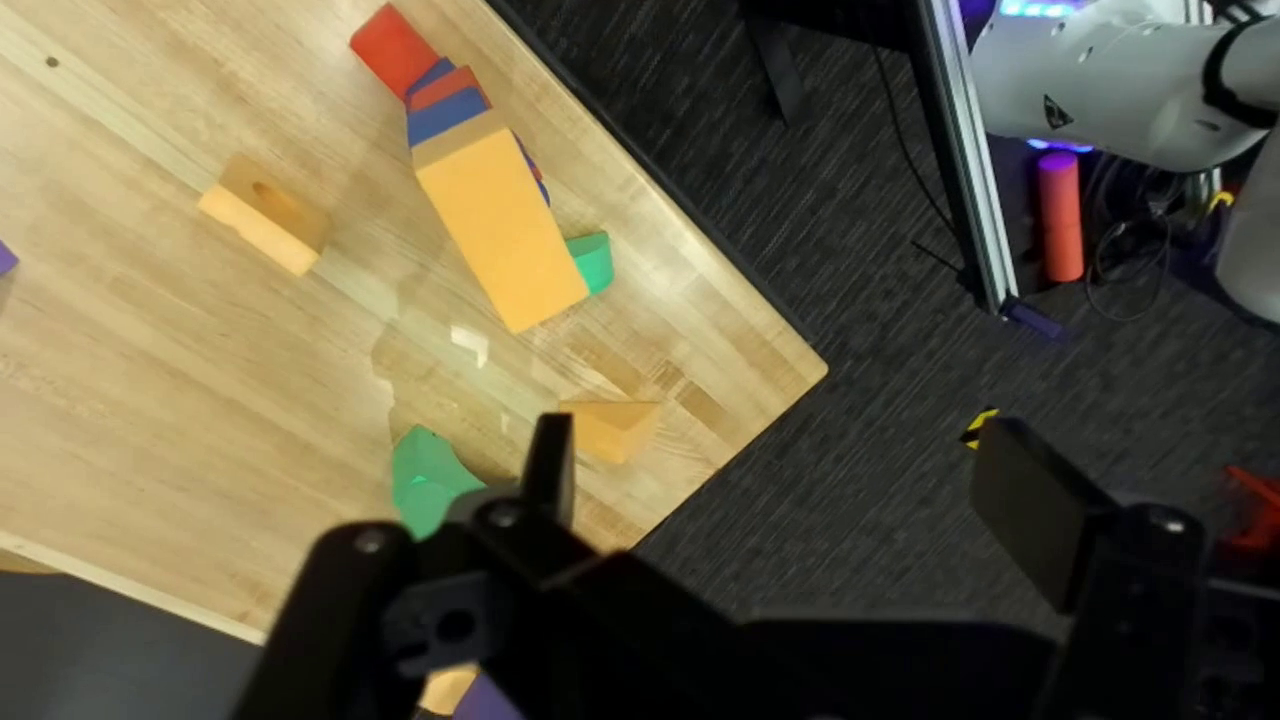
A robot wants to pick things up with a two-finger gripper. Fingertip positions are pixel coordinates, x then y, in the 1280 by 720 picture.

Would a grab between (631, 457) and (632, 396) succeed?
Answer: Yes

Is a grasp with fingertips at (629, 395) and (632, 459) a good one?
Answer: Yes

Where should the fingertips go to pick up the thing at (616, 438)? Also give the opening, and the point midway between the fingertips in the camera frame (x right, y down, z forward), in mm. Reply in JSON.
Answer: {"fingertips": [[592, 463], [614, 398]], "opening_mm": 75, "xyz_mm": [-35, 68, 693]}

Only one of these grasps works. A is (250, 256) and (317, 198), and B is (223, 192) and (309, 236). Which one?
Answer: A

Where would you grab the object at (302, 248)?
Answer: [[202, 178], [330, 253]]

